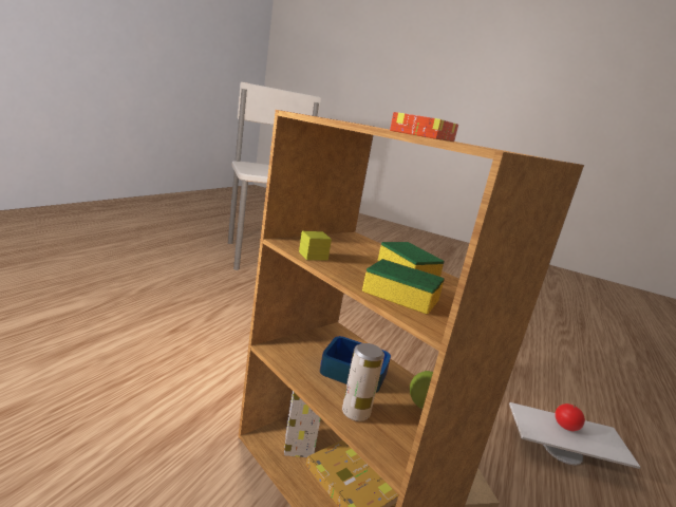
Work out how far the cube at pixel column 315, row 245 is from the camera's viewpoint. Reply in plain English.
The camera is 0.750 m from the cube at pixel column 315, row 245.
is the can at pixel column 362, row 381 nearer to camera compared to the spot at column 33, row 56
yes
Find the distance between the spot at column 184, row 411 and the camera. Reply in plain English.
Its depth is about 1.043 m.
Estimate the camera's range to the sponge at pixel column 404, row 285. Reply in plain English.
Close to 0.622 m.
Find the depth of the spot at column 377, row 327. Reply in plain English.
It's roughly 1.648 m from the lens.
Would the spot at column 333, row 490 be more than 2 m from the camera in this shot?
no
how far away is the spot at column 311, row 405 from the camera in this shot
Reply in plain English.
It's roughly 0.761 m from the lens.
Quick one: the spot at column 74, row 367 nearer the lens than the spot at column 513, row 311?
no
